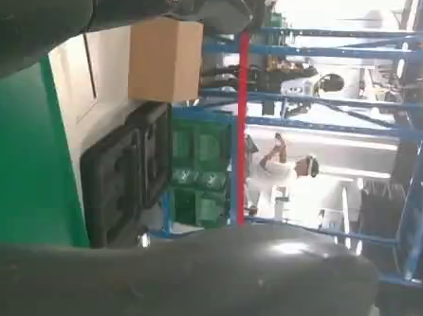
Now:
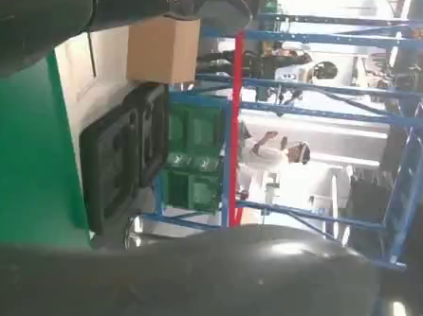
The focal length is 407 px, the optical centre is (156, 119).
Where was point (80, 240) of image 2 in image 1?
hidden
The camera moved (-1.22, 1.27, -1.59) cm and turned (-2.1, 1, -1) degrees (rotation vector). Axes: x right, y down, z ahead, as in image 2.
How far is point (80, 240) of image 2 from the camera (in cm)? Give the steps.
Same point in image 1: hidden, so can't triangulate
Depth ≈ 91.9 cm
